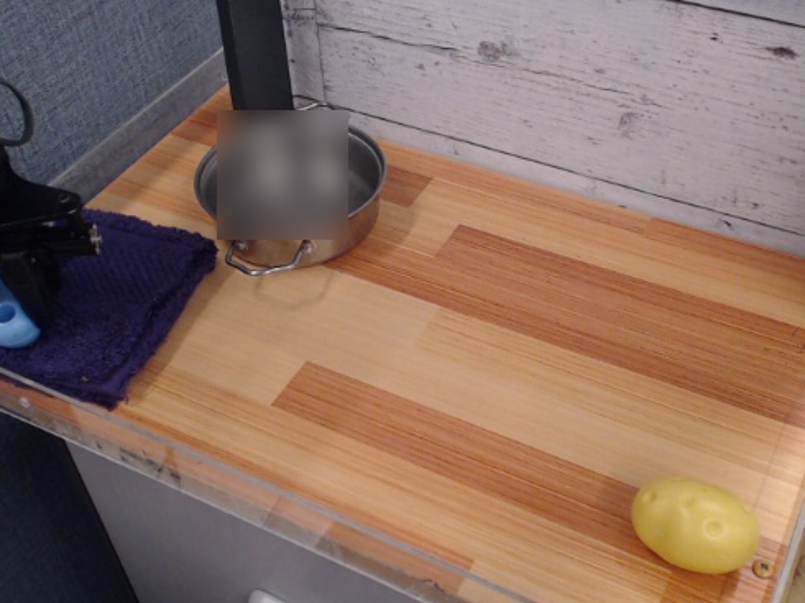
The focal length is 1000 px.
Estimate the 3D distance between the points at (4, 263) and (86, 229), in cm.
3.6
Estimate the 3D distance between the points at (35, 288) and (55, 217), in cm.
4.0
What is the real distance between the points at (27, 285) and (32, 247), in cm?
1.8
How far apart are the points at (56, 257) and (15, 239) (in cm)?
1.8
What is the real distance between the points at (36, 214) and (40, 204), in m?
0.006
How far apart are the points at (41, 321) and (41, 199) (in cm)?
6.4
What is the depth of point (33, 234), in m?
0.430
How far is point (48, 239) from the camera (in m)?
0.430
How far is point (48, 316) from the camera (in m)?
0.453
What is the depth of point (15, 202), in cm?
42.0
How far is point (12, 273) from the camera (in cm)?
42.8
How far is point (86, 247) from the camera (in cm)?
43.1
